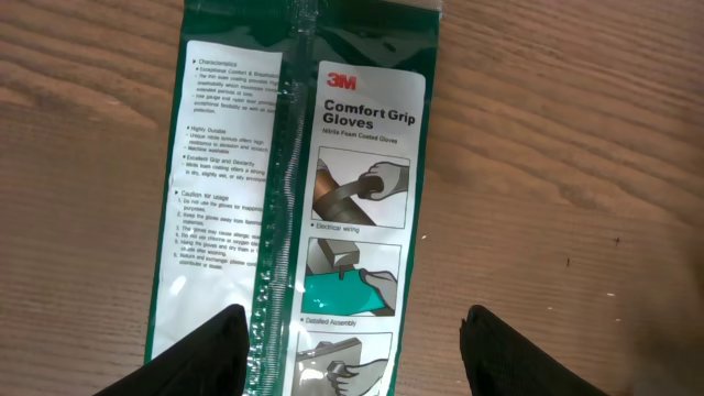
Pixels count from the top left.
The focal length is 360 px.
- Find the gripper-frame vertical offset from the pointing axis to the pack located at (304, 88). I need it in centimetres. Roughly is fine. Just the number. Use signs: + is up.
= 4
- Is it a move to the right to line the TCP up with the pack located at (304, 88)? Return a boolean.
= false
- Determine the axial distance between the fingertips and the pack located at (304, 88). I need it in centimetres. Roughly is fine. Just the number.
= 12
